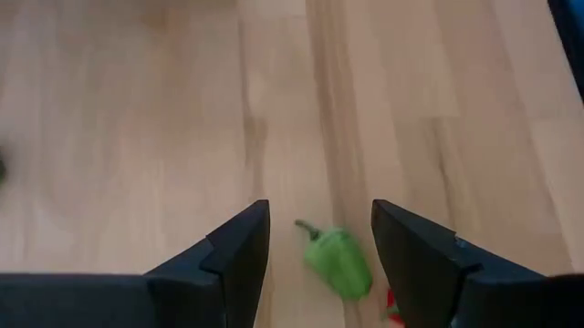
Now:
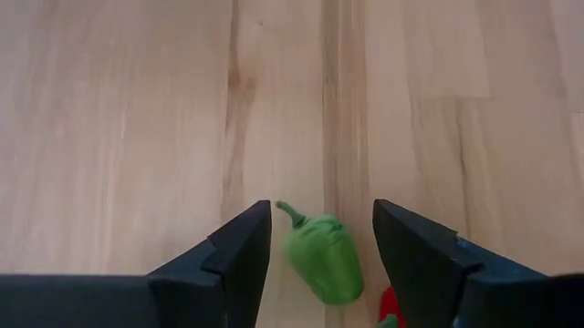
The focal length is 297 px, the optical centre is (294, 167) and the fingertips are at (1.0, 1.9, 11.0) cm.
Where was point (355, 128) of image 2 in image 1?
[351, 151]
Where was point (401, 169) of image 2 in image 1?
[393, 181]
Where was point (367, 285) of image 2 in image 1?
[375, 281]
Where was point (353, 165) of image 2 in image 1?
[353, 181]
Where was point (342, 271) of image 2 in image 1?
[353, 270]
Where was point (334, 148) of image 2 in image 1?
[335, 168]
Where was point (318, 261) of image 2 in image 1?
[334, 266]
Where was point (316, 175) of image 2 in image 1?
[323, 194]
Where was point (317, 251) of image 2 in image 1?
[331, 257]
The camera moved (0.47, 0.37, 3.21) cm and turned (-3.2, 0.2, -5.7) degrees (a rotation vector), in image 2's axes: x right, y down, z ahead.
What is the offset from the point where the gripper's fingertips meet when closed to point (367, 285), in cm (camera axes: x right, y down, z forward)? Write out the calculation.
In image 1: (375, 281)
Lens distortion: small
Corrected for the turn = (375, 281) rotated by (3.2, -0.2, 5.7) degrees = (362, 269)
Parallax in y = 269 - 285 = -16 px
Pixels from centre = 269 - 167 = 102 px
Depth = (focal length * move down - pixels from centre * move ahead) / parallax = (297 * 0.37 - 102 * 3.21) / (-16) = (109.89 - 327.42) / (-16) = -217.53 / (-16) = 13.6 cm
Right of the camera = (x - centre x) * depth / focal length = (367 - 294) * 13.6 / 297 = 3.3 cm
Down from the camera = (y - centre y) * depth / focal length = (285 - 167) * 13.6 / 297 = 5.4 cm
Offset = (right, down, depth) - fingertips = (3.3, 5.4, 13.6) - (1.0, 1.9, 11.0) = (2.3, 3.5, 2.6) cm
Is that point where the fingertips would close? no
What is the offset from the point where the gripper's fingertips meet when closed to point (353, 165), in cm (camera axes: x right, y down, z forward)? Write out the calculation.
In image 1: (353, 181)
Lens distortion: small
Corrected for the turn = (353, 181) rotated by (3.2, -0.2, 5.7) degrees = (351, 170)
Parallax in y = 170 - 165 = 5 px, too small to triangulate
Depth by eye: about 14.3 cm
Right of the camera = (x - centre x) * depth / focal length = (353 - 294) * 14.3 / 297 = 2.8 cm
Down from the camera = (y - centre y) * depth / focal length = (165 - 167) * 14.3 / 297 = -0.1 cm
Offset = (right, down, depth) - fingertips = (2.8, -0.1, 14.3) - (1.0, 1.9, 11.0) = (1.8, -2.0, 3.3) cm
Is that point where the fingertips would close? no
